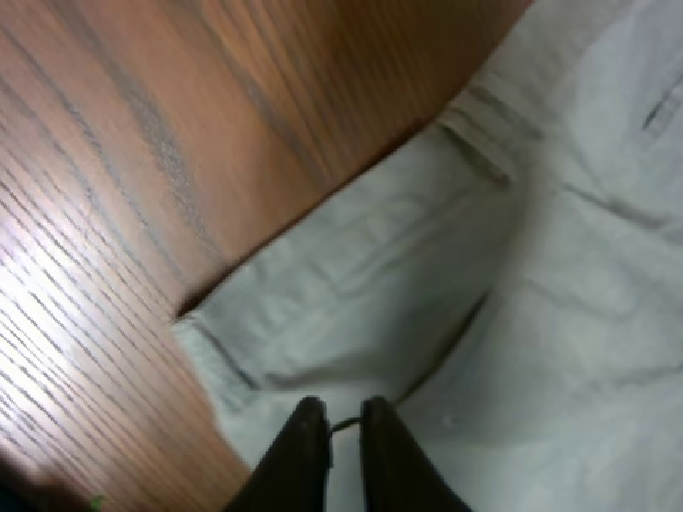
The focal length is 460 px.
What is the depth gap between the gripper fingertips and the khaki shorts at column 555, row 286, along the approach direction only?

~184 mm.

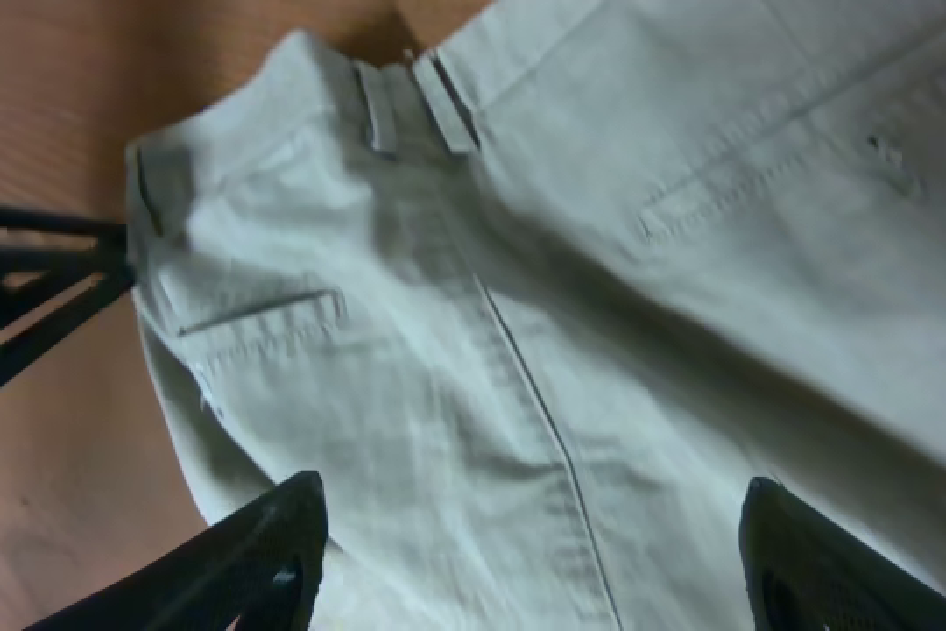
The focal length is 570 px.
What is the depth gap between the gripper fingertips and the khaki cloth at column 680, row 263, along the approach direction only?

~112 mm.

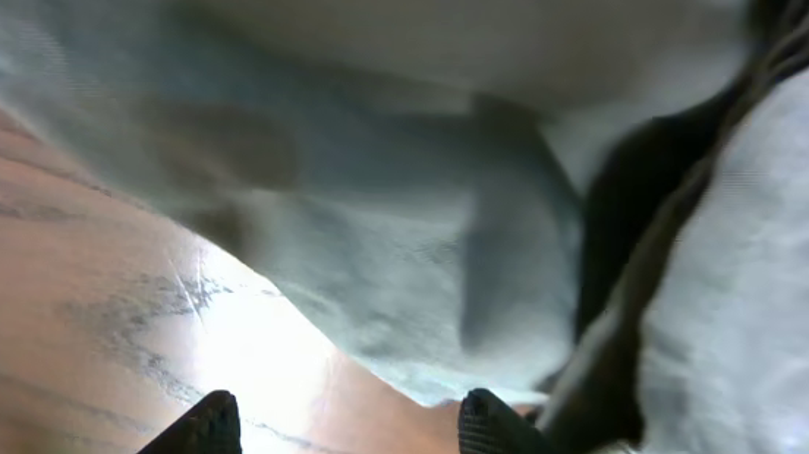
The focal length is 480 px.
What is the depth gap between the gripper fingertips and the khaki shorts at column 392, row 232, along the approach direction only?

~46 mm.

